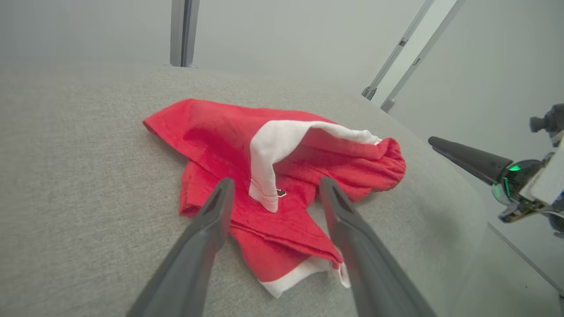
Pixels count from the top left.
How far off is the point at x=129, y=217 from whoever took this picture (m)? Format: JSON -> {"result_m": 0.151}
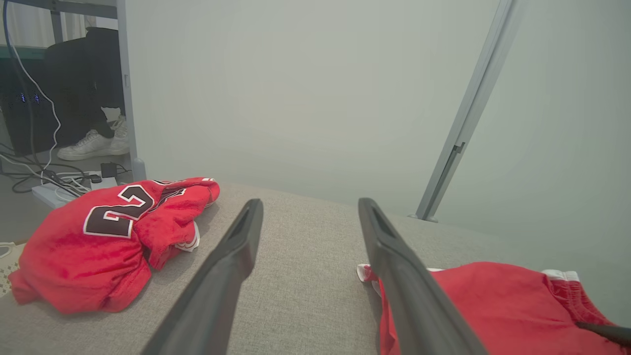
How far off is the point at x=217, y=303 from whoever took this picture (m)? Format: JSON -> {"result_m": 0.062}
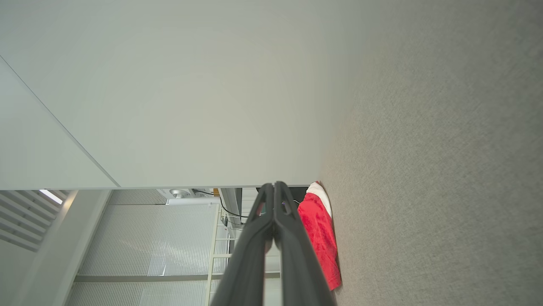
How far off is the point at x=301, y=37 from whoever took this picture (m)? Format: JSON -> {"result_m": 0.488}
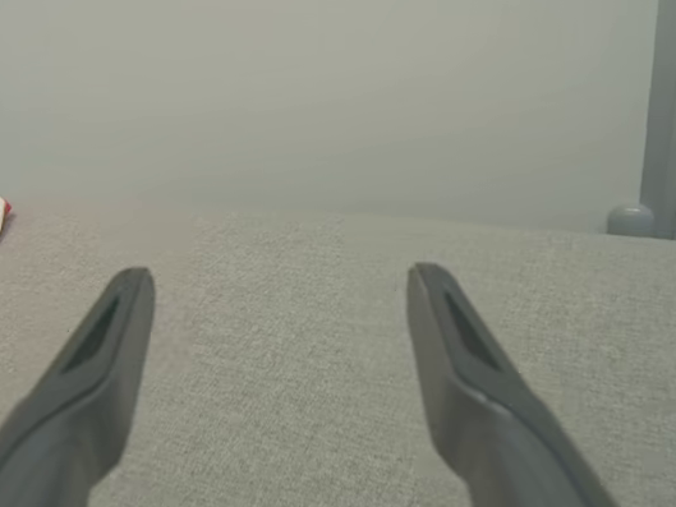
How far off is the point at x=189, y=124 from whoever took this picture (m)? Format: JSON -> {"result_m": 0.745}
